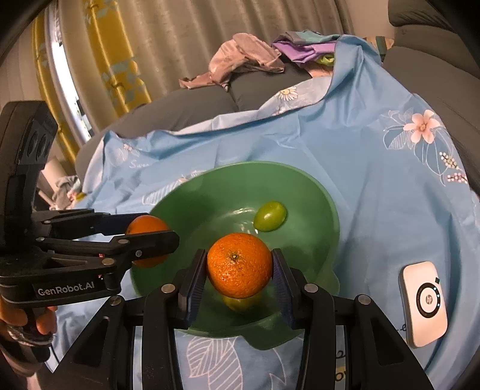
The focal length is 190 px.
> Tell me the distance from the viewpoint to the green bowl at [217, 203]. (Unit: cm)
About 26.2 centimeters from the camera.
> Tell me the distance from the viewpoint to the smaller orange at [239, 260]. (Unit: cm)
About 9.8 centimeters from the camera.
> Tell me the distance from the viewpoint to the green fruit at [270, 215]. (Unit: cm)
About 22.5 centimeters from the camera.
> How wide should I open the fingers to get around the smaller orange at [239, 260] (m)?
Something like 0.038 meters.
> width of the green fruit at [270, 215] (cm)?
I'd put it at 3.4 centimeters.
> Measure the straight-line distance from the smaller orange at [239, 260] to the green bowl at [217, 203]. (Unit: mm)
roughly 170 millimeters
